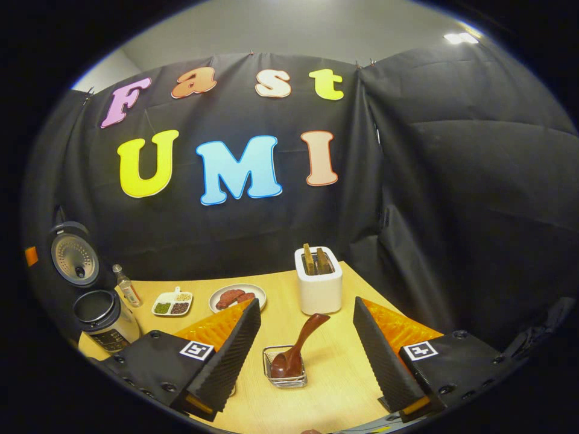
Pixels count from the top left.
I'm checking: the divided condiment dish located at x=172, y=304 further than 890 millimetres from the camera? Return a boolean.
false
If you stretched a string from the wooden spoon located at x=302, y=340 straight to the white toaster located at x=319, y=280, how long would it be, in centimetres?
20.8 centimetres or so.
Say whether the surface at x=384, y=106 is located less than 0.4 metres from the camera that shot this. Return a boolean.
false
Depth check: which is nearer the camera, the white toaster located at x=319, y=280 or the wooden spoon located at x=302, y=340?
The wooden spoon is the nearer one.
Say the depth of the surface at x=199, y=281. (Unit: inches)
The surface at x=199, y=281 sits about 30.2 inches away.
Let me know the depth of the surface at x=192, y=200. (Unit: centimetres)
It's 78.2 centimetres away.
